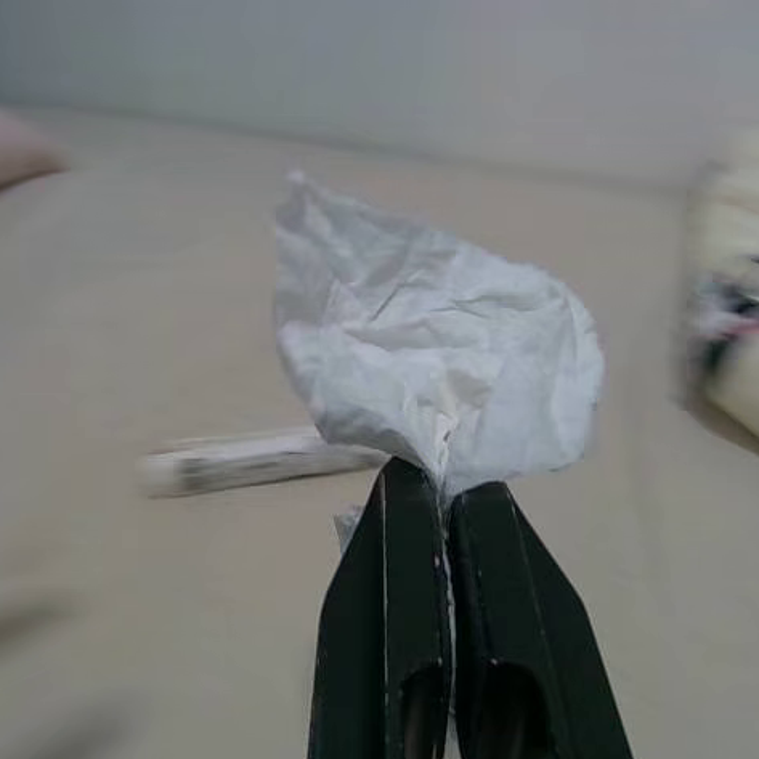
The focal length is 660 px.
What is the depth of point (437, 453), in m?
0.100
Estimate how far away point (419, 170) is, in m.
0.840
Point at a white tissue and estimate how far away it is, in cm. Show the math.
Pixel: (437, 353)
Opposite edges: (274, 297), (589, 422)
Size in the image = √((589 - 274)² + (422 - 297)²) = 339 px
Real size ≈ 6.8 cm
Distance from the camera = focal length · real size / size in the image = 660 · 6.8 / 339 = 13.2 cm
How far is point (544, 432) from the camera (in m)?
0.110
